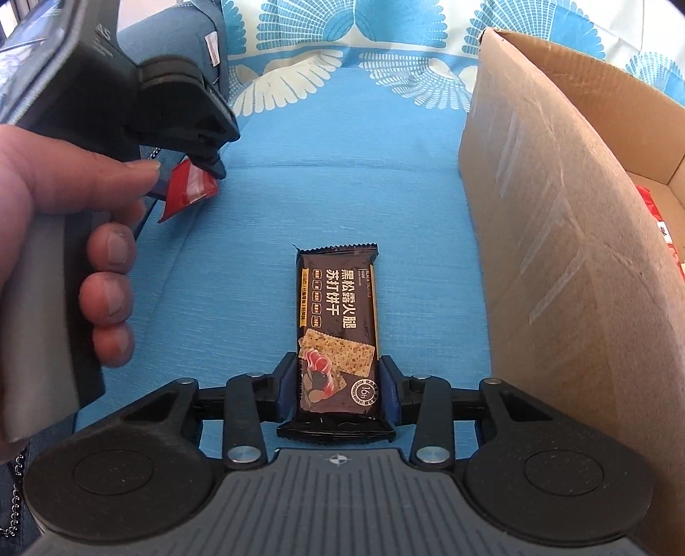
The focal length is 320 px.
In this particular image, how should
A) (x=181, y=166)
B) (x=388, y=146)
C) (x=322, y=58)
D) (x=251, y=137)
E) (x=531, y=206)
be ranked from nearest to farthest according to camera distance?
1. (x=531, y=206)
2. (x=181, y=166)
3. (x=388, y=146)
4. (x=251, y=137)
5. (x=322, y=58)

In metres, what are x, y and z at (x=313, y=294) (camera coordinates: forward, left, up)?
(0.159, 0.013, -0.004)

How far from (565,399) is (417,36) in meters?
0.47

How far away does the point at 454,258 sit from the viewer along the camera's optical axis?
0.669 feet

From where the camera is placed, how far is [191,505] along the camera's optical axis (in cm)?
4.0

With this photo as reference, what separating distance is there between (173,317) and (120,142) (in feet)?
0.40

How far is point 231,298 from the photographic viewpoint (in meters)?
0.20

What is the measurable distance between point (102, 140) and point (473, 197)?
0.24 meters

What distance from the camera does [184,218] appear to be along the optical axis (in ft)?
0.80

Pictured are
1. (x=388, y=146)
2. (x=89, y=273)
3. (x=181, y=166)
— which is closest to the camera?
(x=89, y=273)

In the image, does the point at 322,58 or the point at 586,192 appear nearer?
the point at 586,192

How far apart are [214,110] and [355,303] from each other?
4.90 inches

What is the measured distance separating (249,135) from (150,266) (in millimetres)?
174

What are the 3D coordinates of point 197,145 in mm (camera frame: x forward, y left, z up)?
(163, 84, 85)

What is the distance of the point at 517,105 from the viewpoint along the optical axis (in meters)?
0.13

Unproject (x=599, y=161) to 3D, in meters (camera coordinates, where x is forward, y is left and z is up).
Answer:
(0.074, -0.087, 0.042)

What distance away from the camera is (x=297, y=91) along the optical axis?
1.127 feet

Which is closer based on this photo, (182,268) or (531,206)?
(531,206)

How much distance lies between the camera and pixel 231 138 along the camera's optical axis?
0.17 m

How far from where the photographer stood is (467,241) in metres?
0.21

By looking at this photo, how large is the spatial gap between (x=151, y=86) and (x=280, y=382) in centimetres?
13.0

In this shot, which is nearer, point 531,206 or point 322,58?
point 531,206

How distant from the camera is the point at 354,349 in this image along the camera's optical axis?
0.464 ft
